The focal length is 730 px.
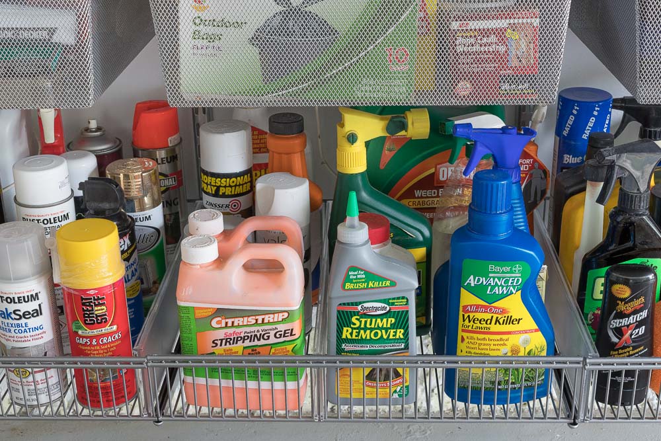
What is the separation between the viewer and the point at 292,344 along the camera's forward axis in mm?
861

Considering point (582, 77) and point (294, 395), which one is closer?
point (294, 395)

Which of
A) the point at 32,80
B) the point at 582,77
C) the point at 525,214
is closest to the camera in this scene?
the point at 32,80

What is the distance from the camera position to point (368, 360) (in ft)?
2.65

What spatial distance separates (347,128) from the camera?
38.4 inches

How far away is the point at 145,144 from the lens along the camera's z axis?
43.4 inches

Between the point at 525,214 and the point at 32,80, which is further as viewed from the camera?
the point at 525,214

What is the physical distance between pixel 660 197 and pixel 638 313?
0.63 ft

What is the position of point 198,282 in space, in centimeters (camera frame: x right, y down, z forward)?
(-15, 7, 83)

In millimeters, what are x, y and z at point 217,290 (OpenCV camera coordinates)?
(-129, 80, 833)

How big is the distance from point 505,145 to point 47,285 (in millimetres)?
588

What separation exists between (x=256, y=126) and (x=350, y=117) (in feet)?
0.75

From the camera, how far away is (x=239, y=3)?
2.69 ft

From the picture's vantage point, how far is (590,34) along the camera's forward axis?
1.01m

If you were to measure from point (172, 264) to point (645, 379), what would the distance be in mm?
628

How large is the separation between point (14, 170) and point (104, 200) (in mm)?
119

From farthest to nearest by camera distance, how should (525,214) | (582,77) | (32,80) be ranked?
1. (582,77)
2. (525,214)
3. (32,80)

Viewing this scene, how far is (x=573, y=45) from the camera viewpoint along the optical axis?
3.86ft

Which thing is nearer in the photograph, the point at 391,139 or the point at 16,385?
the point at 16,385

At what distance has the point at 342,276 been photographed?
2.82ft

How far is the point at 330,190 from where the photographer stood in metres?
1.28

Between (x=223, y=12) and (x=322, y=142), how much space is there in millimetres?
432

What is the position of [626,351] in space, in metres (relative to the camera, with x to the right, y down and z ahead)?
(0.35, 0.16, 0.88)
